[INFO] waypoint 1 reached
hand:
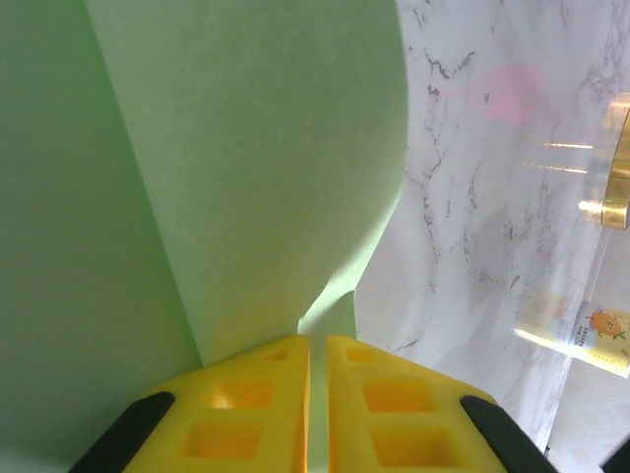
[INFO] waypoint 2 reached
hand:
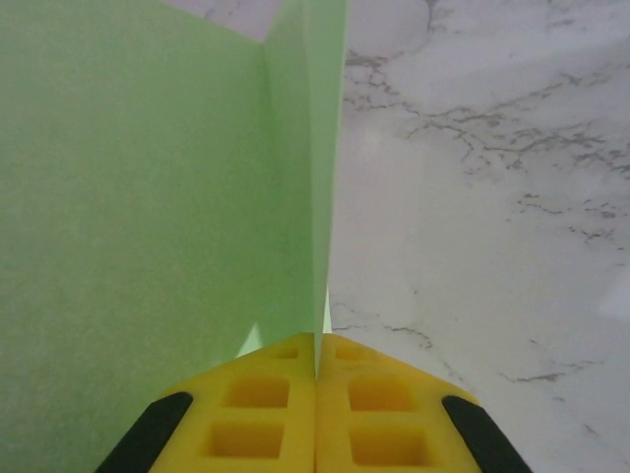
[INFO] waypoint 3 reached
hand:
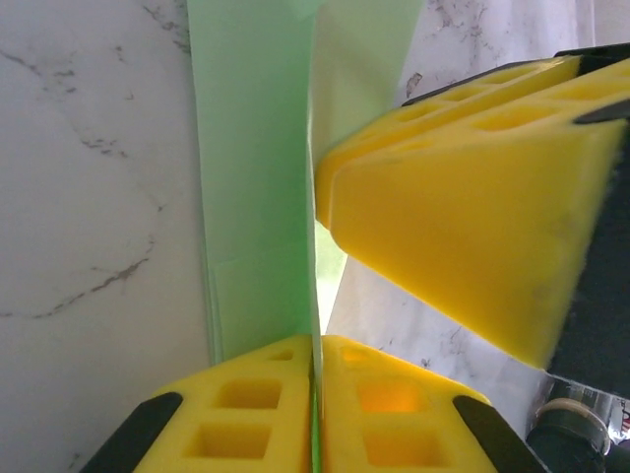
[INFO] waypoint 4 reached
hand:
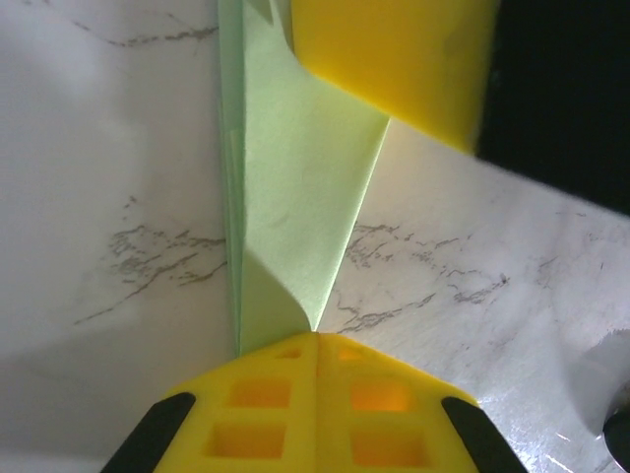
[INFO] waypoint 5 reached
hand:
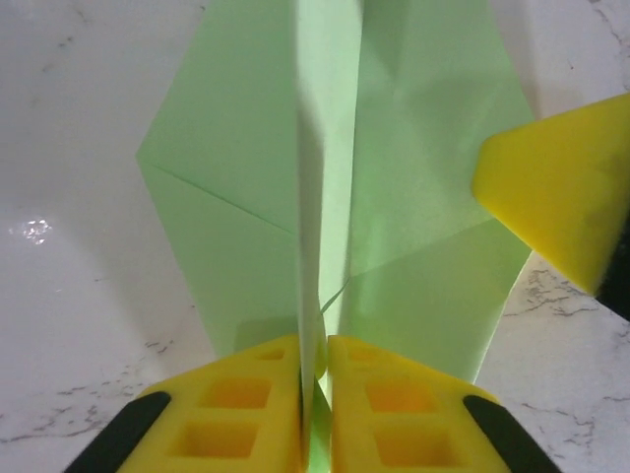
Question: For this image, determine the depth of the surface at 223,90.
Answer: approximately 8.9 cm

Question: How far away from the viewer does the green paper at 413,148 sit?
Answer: approximately 9.7 cm

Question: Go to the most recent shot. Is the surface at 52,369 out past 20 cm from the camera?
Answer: no

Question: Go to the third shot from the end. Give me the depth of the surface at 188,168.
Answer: approximately 7.7 cm

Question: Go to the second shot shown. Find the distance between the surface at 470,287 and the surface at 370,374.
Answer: approximately 7.4 cm

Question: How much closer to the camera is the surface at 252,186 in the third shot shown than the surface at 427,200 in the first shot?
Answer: 3.7 cm

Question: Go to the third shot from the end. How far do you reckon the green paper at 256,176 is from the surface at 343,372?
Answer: approximately 4.6 cm

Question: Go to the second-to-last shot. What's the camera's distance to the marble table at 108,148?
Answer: approximately 6.2 cm

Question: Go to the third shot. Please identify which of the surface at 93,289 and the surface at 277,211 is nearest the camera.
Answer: the surface at 93,289

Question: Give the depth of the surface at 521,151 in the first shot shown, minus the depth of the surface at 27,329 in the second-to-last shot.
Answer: 11.9 cm

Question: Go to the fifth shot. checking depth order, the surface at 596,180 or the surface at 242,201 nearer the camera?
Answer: the surface at 596,180

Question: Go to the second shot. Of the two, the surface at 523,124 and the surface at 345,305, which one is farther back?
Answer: the surface at 345,305

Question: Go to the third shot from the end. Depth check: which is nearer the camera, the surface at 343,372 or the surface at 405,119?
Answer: the surface at 343,372

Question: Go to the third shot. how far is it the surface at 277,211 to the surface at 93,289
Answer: approximately 4.3 cm

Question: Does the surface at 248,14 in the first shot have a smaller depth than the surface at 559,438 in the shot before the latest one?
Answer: yes

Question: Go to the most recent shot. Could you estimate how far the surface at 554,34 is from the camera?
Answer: approximately 10.3 cm

